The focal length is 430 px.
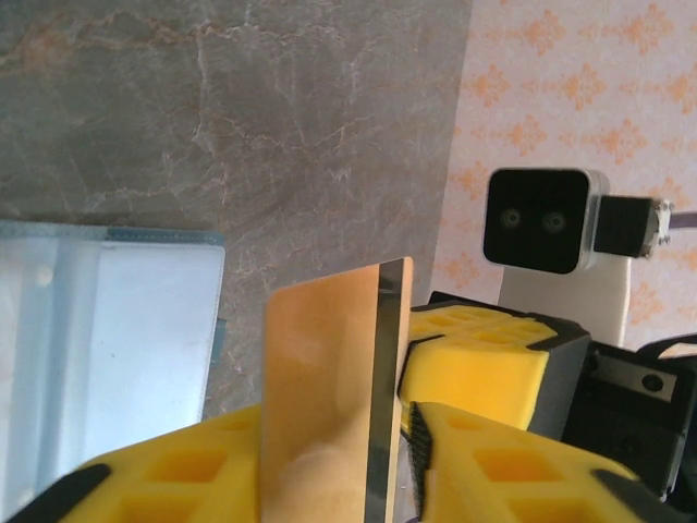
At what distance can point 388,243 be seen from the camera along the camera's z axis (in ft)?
1.43

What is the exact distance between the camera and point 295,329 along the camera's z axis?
0.231ft

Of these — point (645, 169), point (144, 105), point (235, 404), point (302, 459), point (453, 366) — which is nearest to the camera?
point (302, 459)

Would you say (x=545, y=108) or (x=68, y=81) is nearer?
(x=68, y=81)

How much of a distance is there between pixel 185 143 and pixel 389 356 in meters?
0.13

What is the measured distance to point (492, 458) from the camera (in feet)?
0.23

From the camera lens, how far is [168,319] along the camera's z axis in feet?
0.54

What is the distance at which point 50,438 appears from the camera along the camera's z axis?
13.4 cm

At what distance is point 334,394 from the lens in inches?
3.24

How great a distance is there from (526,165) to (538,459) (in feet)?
2.08

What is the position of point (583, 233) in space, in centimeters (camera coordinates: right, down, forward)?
(9.0, -1.1, 15.9)

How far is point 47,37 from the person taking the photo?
12.1 centimetres

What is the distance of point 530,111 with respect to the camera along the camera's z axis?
24.27 inches

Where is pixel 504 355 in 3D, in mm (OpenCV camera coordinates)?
(42, 24, 111)

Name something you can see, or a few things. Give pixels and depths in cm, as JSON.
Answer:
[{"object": "brown card", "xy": [321, 381], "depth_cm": 7.8}]

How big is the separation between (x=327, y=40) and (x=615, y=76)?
502mm

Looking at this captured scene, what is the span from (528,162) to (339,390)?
0.63 meters

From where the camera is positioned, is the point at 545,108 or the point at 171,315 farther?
the point at 545,108
